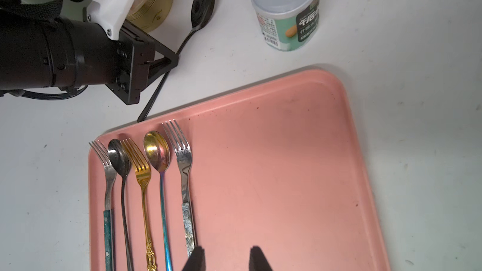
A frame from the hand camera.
Does dragging the gold fork at (136,156) leftward take it away from the middle of the image?
Answer:
yes
If this picture were projected onto a screen, which side would the gold fork at (136,156) be on for the audience in front: left or right?
Answer:
left
To get closer to the silver fork at (176,136), which way should the gripper slide sideways in the camera's view, left or right?
Answer:
left
